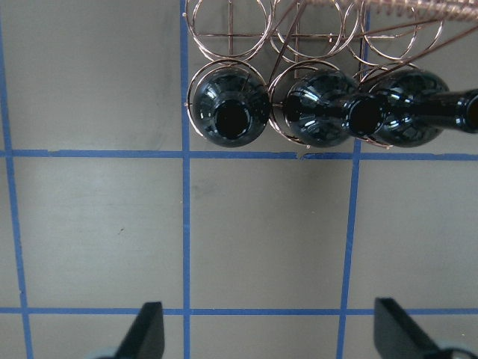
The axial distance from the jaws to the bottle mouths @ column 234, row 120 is 0.074 m.
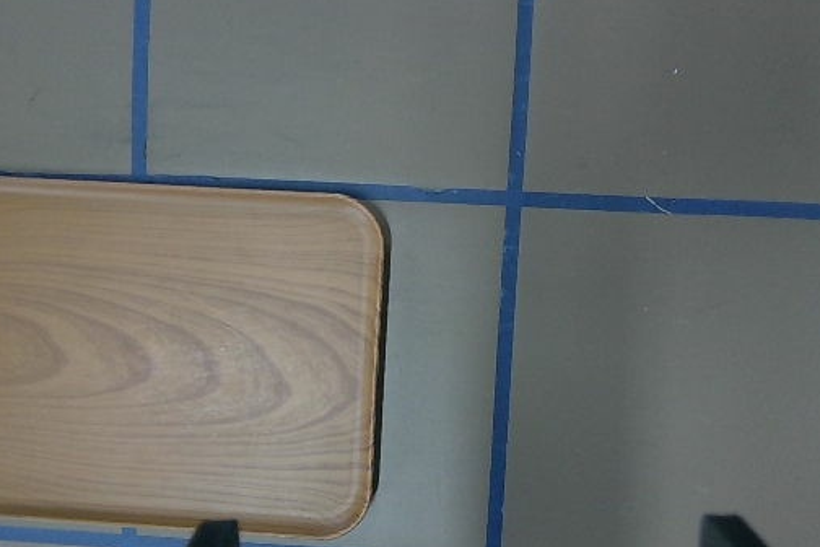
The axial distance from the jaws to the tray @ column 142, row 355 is 0.335 m.
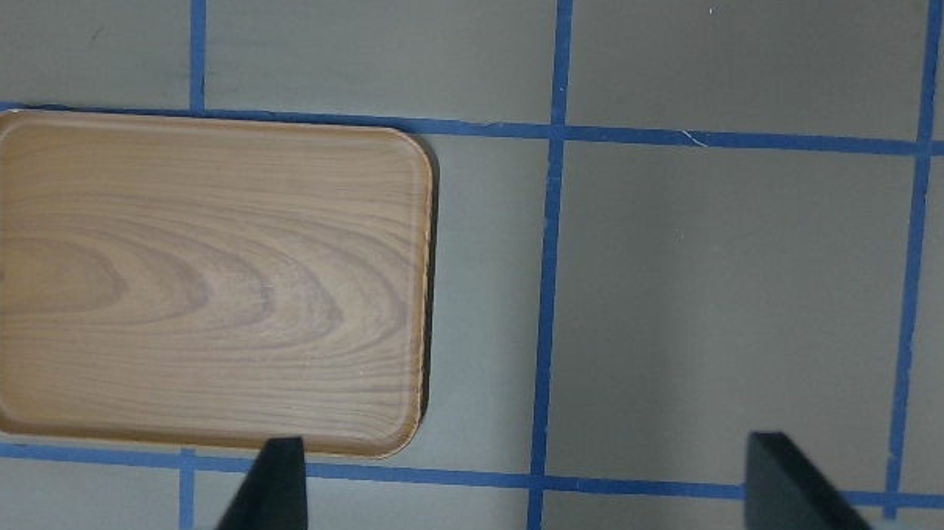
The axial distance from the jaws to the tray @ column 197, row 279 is 0.333 m.
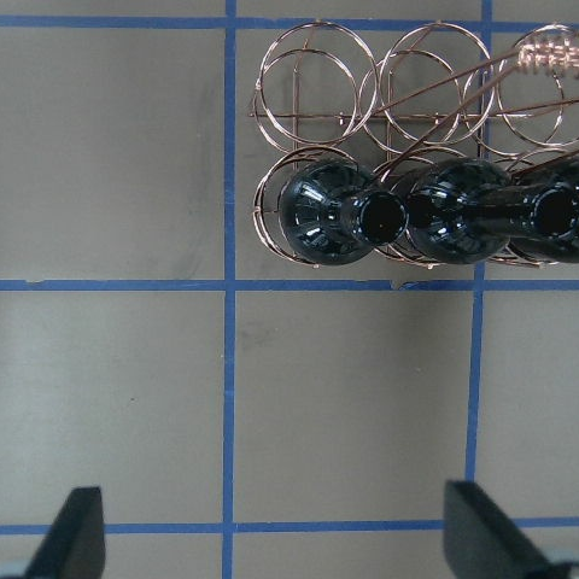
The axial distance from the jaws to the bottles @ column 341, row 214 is 0.163 m.
